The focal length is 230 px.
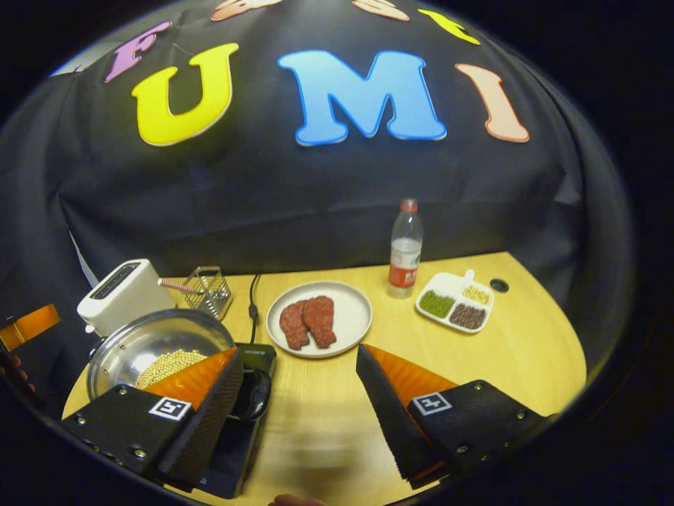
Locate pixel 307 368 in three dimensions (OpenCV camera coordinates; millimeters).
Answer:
(-43, 229, 344)

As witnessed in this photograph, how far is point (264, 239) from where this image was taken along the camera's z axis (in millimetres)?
566

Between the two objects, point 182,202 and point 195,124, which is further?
point 182,202

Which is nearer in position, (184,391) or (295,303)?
(184,391)

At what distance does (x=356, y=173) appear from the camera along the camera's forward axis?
0.483 m

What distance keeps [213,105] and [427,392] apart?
614 millimetres

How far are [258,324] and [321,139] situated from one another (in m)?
0.478

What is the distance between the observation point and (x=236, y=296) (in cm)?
53.3

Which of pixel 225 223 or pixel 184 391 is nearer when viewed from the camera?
pixel 184 391

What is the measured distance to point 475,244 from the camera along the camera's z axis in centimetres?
58.4

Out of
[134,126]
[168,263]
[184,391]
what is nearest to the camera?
[184,391]

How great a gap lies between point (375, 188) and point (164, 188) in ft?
1.743

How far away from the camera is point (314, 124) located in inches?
16.38

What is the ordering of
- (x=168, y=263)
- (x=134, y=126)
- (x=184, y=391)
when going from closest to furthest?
1. (x=184, y=391)
2. (x=134, y=126)
3. (x=168, y=263)

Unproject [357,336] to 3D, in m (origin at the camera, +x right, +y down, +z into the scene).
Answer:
(0.043, 0.176, 0.398)

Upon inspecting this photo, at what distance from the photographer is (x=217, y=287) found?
490 millimetres

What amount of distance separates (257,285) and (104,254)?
0.495 metres

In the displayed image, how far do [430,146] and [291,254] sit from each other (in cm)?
47.9

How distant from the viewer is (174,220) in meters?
0.480

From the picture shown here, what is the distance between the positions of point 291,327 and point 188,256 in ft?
1.306

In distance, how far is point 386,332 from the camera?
0.405m

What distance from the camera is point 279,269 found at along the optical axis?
24.47 inches

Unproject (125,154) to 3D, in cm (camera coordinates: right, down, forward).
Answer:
(-54.3, -31.6, 34.1)
